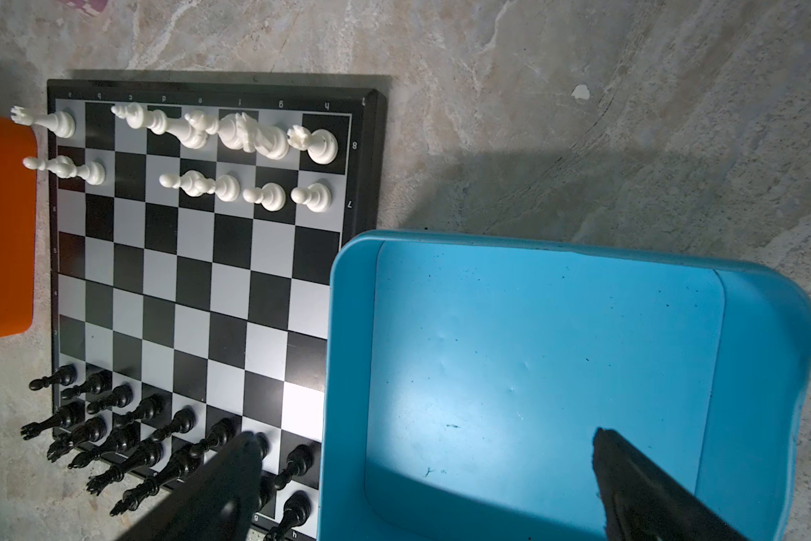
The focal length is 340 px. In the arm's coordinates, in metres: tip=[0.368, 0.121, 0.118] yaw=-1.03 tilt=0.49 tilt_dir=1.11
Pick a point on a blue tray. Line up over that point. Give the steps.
Blue tray: at (554, 325)
Spot straight below the gripper: (471, 338)
Offset right in the picture ≈ 0.045 m
Offset up in the picture ≈ 0.010 m
Picture right, in the arm's axes = (cos(yaw), sin(yaw)) = (cos(-1.03), sin(-1.03)) = (0.515, -0.857)
Picture up, in the arm's axes = (-sin(yaw), cos(yaw)) = (0.857, 0.515)
Move = offset right · picture right + offset up · picture up = 0.045 · (0.515, -0.857) + 0.010 · (0.857, 0.515) = (0.032, -0.033) m
Target = tip + move = (0.368, 0.121) + (0.032, -0.033) = (0.400, 0.088) m
Length of the move = √(0.032² + (-0.033)²) = 0.046 m
Lined up before the move (within 0.02 m)? 0.046 ≥ 0.02, so no
